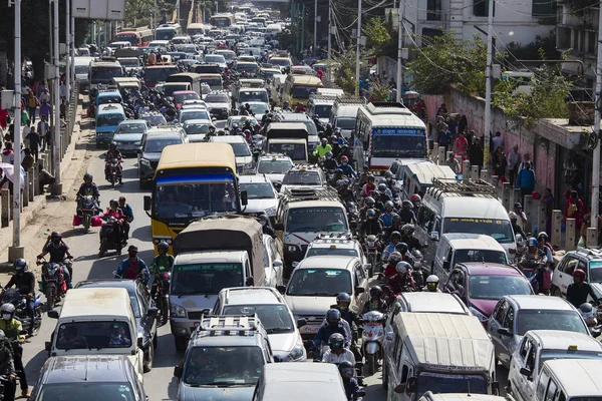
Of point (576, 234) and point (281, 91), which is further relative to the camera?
point (281, 91)

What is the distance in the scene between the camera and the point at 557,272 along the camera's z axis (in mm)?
26359

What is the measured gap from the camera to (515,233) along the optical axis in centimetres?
2978

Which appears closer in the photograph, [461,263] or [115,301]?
[115,301]

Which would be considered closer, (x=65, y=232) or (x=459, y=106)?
(x=65, y=232)

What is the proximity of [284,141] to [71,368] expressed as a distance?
27789mm

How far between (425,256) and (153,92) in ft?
138

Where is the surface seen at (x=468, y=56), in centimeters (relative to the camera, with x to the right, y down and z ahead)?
(707, -610, 5816)

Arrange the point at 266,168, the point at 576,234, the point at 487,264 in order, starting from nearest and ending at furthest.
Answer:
the point at 487,264 → the point at 576,234 → the point at 266,168

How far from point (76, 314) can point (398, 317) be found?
4583 mm

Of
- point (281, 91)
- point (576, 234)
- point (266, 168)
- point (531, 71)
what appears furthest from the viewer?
point (281, 91)

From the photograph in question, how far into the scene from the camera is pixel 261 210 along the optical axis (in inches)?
1313

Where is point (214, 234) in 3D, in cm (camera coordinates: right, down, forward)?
(-157, 61, 2488)

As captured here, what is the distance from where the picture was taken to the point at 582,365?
1641 centimetres

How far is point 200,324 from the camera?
18594mm

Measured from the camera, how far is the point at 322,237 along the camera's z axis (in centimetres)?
2770

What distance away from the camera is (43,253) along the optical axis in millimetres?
26812

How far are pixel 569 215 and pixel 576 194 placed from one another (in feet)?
3.11

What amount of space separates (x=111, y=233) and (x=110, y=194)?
10519 mm

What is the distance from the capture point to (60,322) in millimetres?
19375

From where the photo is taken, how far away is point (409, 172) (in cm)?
3581

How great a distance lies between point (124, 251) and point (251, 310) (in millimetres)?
13270

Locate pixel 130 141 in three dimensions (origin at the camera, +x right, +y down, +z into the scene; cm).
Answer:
(-639, -220, 5159)
